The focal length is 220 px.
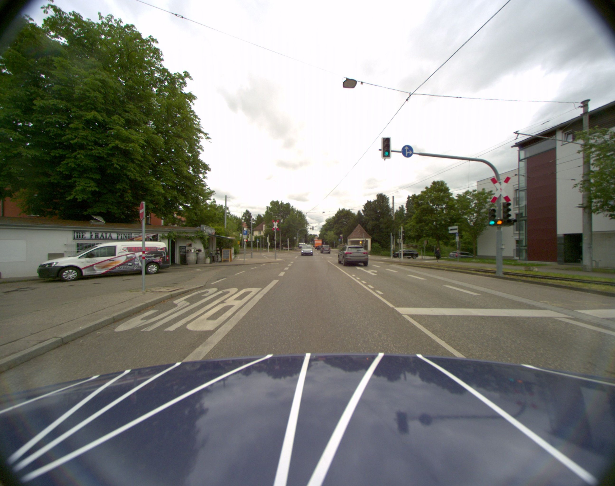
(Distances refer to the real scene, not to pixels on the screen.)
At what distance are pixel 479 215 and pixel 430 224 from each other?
19.3 feet

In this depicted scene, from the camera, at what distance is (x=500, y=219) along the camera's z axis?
2434 cm

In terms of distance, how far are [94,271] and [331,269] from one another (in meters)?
12.7

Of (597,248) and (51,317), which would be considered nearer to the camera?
(51,317)

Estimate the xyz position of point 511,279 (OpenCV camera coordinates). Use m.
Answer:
(10.02, 1.66, 10.66)

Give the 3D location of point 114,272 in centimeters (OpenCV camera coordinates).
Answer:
(-950, 132, 1057)

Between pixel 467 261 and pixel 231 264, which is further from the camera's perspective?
pixel 467 261

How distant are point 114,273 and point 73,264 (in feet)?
4.79

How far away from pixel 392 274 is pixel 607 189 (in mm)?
12400

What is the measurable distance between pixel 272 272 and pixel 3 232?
40.5ft

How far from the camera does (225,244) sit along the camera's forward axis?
22.4 meters

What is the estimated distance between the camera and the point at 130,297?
679 centimetres

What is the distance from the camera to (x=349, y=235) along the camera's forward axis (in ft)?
158

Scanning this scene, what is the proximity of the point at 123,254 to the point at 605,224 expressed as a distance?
2984 cm

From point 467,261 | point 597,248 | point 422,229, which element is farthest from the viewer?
point 422,229

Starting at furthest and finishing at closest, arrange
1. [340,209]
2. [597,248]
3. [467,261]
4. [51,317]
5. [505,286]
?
[340,209] > [467,261] > [597,248] > [505,286] > [51,317]

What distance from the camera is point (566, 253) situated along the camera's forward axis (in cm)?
1694

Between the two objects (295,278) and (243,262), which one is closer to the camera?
(295,278)

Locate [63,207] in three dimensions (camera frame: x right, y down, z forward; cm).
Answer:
(-1839, -287, 1619)

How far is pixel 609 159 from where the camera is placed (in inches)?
487

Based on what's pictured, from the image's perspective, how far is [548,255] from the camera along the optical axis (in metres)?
17.9

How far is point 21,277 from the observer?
10.2 m

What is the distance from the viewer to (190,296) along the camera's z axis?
7.31 meters
